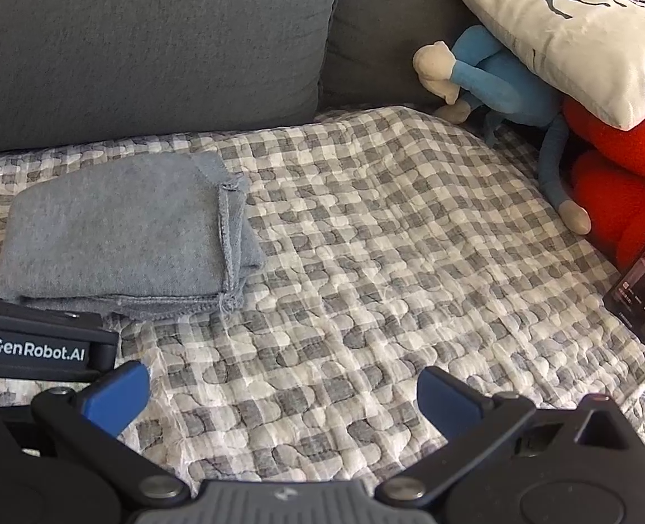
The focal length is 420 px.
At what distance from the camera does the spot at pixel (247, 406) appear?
~0.245 m.
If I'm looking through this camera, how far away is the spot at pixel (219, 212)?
~0.291 m.
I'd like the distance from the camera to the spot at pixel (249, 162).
~0.428 m.
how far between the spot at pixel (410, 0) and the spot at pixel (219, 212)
~0.454 m.
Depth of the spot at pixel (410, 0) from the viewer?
~0.507 m.
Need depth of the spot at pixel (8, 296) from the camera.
~0.201 m.
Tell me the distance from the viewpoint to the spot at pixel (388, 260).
~0.366 m.
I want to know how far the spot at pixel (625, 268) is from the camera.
~0.394 m.
